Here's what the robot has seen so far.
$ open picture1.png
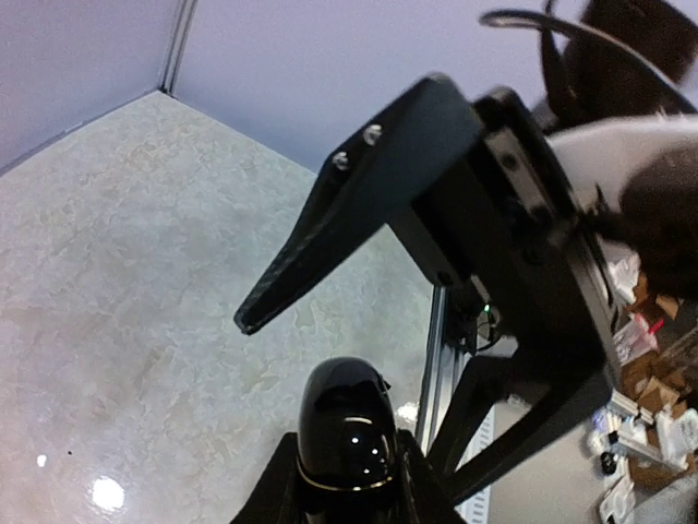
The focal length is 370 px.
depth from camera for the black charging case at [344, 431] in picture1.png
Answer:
74 mm.
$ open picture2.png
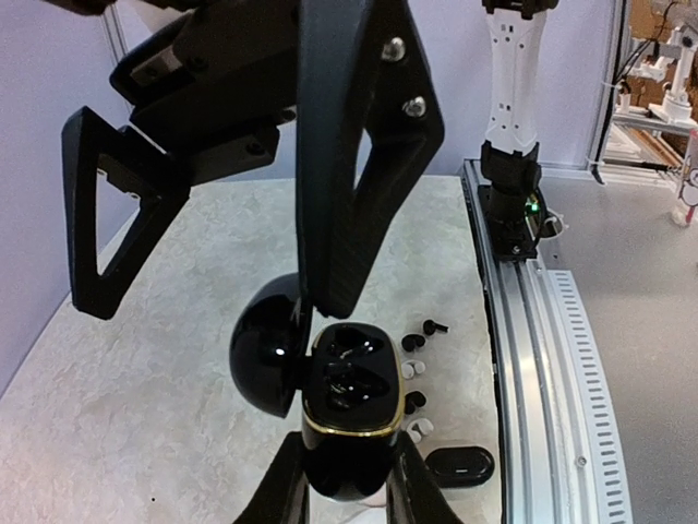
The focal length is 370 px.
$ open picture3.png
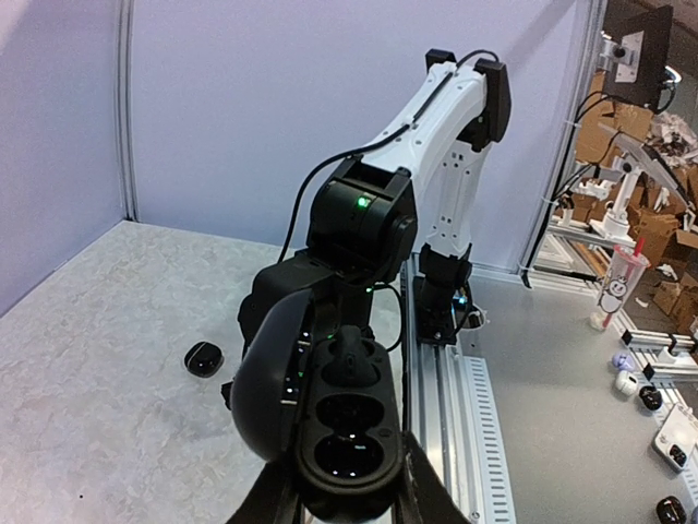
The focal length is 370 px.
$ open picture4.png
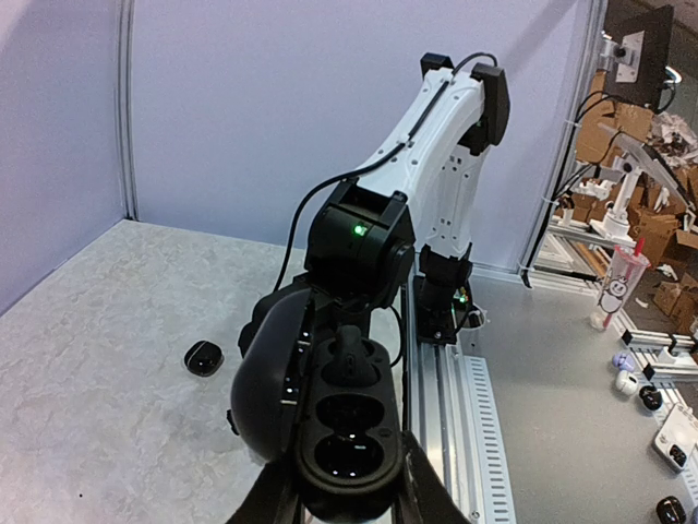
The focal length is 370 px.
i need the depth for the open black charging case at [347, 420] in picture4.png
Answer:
84 mm.
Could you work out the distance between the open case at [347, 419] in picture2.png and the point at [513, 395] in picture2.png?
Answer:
357 mm.
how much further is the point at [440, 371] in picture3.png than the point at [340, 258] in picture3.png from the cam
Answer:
239 mm.
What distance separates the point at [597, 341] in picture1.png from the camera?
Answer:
104 mm.
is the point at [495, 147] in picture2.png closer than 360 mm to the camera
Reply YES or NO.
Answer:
NO.
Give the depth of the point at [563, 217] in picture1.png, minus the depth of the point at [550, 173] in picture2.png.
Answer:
-575 mm.
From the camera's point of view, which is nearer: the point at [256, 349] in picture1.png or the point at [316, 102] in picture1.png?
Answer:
The point at [256, 349] in picture1.png.
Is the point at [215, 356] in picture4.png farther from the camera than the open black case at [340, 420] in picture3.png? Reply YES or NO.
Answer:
YES.
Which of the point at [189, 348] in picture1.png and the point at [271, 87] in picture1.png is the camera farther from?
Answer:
The point at [271, 87] in picture1.png.
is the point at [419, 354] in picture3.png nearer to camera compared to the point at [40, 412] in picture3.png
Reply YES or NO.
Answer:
NO.
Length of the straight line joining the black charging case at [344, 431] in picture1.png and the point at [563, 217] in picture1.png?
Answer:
94 mm.
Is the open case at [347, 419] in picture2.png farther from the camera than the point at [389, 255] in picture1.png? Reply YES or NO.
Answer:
NO.
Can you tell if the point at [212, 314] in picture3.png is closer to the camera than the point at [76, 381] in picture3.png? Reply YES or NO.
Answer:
NO.
